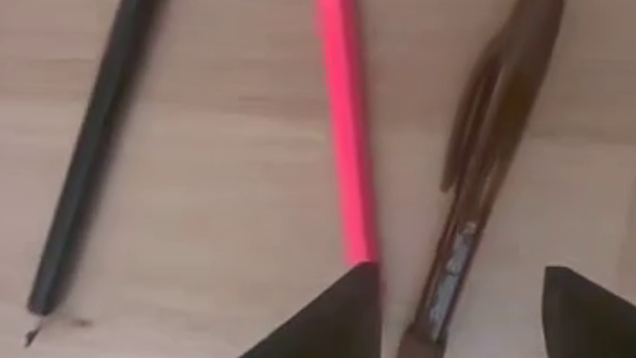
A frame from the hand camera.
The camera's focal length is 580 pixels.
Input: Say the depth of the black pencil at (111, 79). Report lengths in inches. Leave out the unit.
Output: 5.6
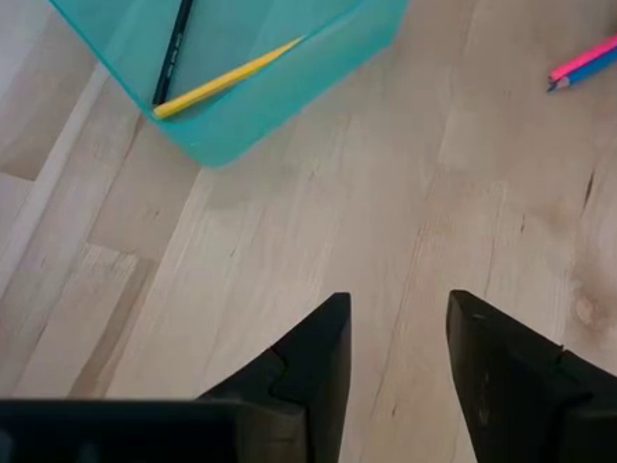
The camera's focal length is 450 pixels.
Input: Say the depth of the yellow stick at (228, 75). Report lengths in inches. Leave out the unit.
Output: 12.0
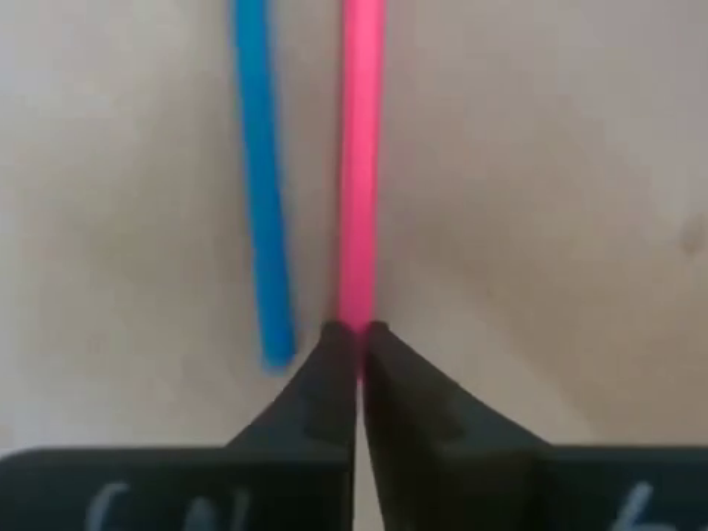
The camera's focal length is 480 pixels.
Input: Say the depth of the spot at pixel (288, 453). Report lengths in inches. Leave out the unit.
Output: 1.4
